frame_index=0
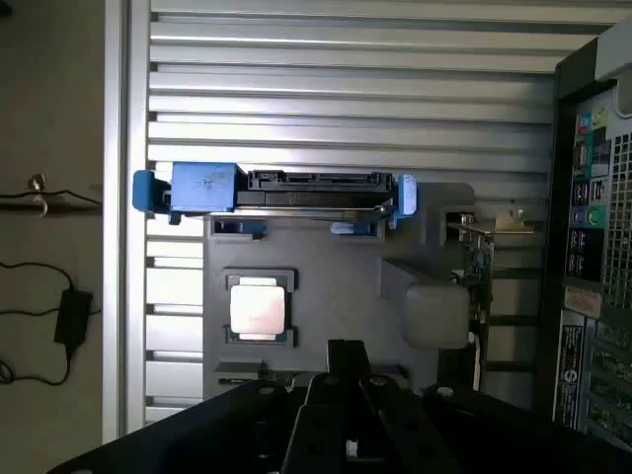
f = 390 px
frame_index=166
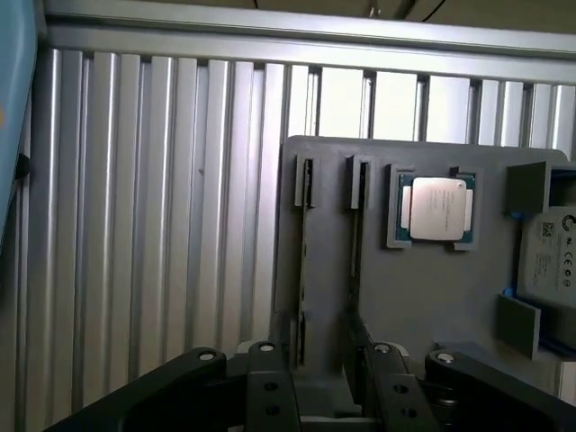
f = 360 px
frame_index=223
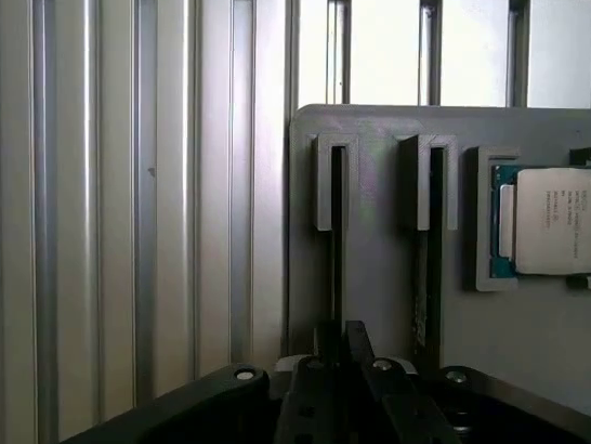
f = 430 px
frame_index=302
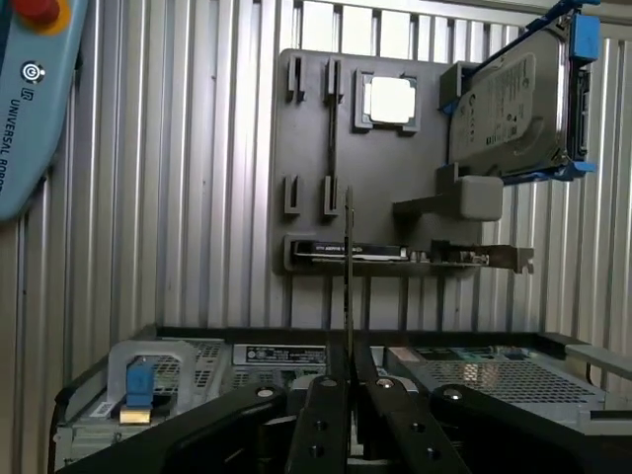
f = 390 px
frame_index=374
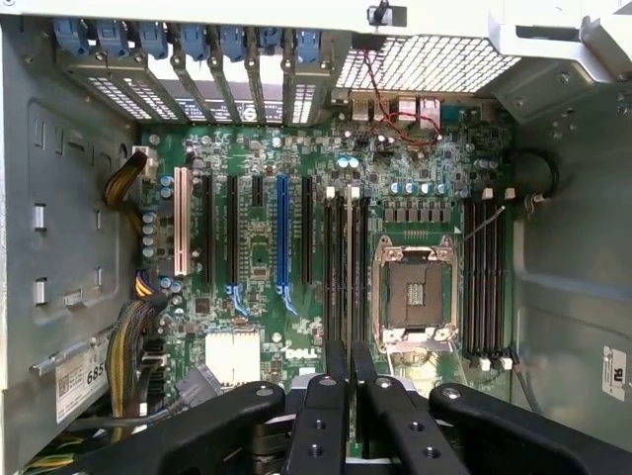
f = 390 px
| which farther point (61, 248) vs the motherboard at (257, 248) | The motherboard at (257, 248). |
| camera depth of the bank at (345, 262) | 33.8cm. |
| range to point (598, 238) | 26.3cm. |
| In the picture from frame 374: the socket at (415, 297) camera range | 34.7cm. |
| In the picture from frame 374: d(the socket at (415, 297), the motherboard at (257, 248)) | 14.6cm. |
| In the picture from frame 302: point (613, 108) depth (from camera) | 43.1cm. |
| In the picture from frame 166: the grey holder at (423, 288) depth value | 25.4cm. |
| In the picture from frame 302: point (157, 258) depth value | 36.1cm. |
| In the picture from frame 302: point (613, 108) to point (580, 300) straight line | 21.8cm. |
